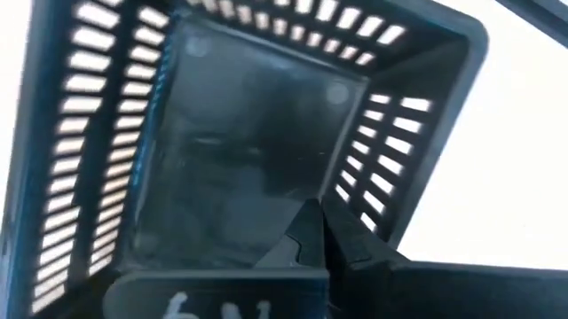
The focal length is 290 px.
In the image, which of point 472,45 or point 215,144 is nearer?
point 472,45

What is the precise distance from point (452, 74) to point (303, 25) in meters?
0.063

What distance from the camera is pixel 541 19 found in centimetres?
14.4

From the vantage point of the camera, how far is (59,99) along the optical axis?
95 millimetres

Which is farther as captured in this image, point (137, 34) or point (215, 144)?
point (215, 144)

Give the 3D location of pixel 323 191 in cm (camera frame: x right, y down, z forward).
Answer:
(2.1, 1.9, 16.7)

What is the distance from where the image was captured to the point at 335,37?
123 mm

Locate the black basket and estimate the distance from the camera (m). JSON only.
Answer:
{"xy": [240, 151], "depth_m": 0.161}

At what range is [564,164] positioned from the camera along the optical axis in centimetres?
17.0

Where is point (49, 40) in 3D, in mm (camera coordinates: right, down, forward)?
(-74, -37, 86)

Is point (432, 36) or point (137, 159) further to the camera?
point (137, 159)

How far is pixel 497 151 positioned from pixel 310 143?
0.369ft

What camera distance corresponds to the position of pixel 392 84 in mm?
130

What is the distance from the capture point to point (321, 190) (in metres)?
0.167

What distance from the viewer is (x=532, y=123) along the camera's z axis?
0.525 feet

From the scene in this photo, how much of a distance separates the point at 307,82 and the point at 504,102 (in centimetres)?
11.2

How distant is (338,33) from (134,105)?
10.0 cm

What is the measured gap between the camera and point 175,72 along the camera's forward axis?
5.88 inches
